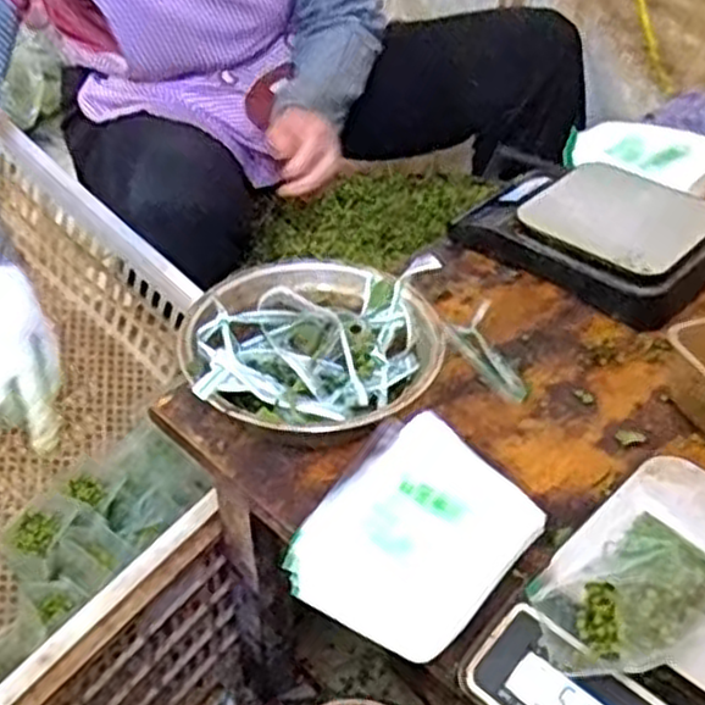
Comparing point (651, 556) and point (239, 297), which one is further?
point (239, 297)

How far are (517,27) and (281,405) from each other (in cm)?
72.4

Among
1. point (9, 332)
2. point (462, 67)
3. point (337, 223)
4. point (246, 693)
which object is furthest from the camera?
point (462, 67)

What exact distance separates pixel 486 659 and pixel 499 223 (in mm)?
429

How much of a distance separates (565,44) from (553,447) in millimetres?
666

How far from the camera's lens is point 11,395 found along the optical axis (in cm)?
68.2

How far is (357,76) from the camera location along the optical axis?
103.5cm

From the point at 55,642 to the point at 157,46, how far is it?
0.643 m

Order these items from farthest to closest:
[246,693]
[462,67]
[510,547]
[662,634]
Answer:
[462,67] → [246,693] → [510,547] → [662,634]

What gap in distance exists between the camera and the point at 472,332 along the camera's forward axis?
0.743m

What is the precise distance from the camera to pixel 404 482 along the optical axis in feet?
1.981

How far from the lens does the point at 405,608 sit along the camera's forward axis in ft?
1.794

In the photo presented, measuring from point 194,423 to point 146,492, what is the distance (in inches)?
6.76

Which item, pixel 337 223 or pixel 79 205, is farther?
pixel 337 223

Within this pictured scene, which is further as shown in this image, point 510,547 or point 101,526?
point 101,526

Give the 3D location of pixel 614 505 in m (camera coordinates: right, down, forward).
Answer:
(0.160, 0.094, 0.544)

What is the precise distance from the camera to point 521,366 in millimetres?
719

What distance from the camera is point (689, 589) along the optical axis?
462 mm

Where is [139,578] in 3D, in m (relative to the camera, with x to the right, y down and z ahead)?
(-0.173, 0.184, 0.718)

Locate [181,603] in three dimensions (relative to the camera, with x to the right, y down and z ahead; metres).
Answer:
(-0.158, 0.231, 0.813)

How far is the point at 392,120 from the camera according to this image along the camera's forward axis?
120.0 centimetres

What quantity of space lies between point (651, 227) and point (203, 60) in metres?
0.543

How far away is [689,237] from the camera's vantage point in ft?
2.528
